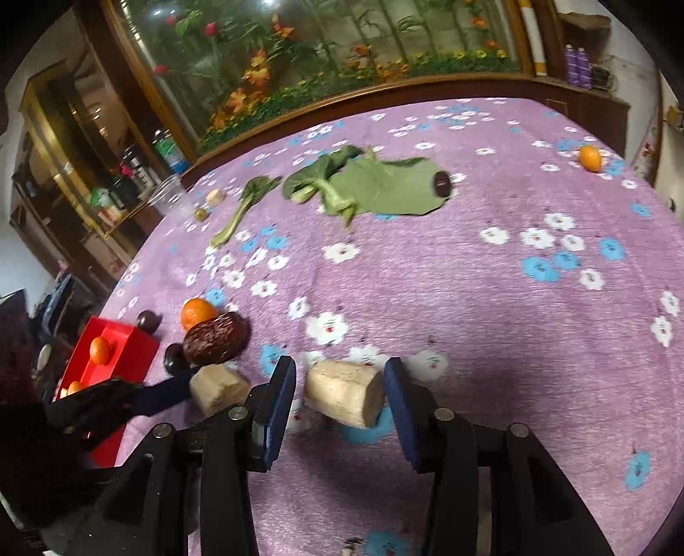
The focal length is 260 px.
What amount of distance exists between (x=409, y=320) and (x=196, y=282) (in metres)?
0.232

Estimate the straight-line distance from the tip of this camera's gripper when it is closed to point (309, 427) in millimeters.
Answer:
38

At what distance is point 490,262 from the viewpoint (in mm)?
151

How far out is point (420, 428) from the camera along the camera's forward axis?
0.236ft

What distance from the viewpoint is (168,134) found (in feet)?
3.399

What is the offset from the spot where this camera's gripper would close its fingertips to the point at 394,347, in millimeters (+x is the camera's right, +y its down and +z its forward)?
(30, -8, 11)

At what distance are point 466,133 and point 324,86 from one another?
3.311 feet

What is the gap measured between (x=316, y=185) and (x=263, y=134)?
1.076m

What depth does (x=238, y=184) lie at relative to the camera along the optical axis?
17.24 inches

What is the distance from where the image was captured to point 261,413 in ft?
0.258

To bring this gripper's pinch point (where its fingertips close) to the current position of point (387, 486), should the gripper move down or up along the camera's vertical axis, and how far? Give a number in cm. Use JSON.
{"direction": "down", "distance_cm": 5.1}

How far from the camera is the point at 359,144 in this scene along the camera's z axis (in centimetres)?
35.5

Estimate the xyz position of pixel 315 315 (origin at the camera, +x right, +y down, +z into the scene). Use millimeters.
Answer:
(-15, 13, 172)

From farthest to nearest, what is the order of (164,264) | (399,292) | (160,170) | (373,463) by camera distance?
(160,170), (164,264), (399,292), (373,463)

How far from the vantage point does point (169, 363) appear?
17.1 centimetres

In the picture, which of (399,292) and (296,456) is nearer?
(296,456)

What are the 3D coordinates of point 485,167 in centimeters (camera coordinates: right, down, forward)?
(15.4, -13.3, 21.9)

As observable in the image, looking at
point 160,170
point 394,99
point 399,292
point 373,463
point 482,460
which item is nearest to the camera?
point 482,460

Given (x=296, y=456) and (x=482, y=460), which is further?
(x=296, y=456)

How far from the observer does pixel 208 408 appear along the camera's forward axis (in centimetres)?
12.6

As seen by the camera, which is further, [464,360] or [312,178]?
[312,178]

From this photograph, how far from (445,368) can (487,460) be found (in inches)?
2.50

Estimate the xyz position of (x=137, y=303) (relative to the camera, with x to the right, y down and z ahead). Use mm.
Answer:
(-303, 12, 310)

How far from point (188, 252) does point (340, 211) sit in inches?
9.04

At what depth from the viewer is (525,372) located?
103 mm

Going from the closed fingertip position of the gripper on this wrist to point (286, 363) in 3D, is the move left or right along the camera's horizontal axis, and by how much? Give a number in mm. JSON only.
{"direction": "left", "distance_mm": 24}

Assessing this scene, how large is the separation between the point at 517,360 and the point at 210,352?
185 mm
